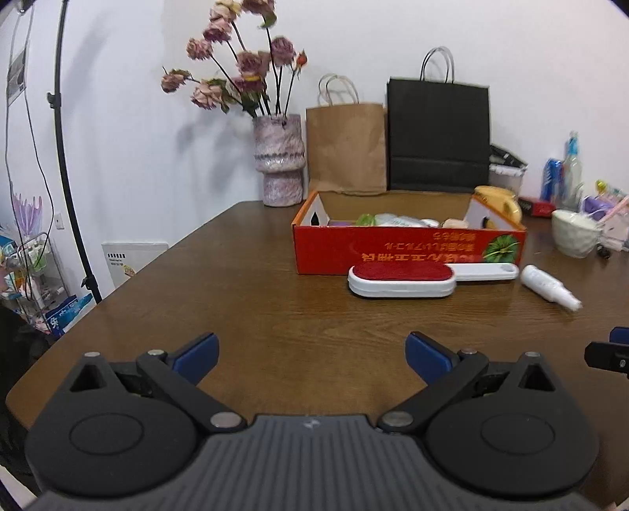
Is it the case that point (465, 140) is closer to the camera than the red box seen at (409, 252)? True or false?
False
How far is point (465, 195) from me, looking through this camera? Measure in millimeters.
522 mm
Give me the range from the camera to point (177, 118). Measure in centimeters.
79.1 cm
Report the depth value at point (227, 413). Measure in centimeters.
6.1 cm
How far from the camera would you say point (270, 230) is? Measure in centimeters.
57.6 cm
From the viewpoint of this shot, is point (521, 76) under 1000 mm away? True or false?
True
